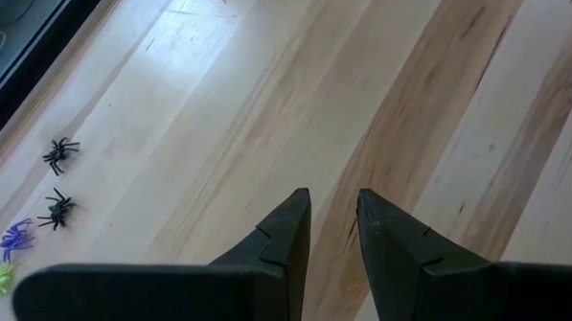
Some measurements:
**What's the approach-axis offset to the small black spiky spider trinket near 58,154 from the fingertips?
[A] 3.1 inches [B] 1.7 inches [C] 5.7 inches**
[C] 5.7 inches

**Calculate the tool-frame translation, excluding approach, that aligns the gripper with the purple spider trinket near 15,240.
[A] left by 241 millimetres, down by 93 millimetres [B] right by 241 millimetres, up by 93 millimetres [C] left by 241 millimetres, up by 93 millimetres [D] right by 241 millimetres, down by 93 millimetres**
[A] left by 241 millimetres, down by 93 millimetres

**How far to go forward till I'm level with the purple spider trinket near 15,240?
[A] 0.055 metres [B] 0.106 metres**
[B] 0.106 metres

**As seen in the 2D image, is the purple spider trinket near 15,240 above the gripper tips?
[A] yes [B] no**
[B] no

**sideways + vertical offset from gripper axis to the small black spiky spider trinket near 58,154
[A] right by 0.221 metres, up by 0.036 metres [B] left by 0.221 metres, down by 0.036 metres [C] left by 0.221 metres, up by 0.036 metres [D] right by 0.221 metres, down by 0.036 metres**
[B] left by 0.221 metres, down by 0.036 metres

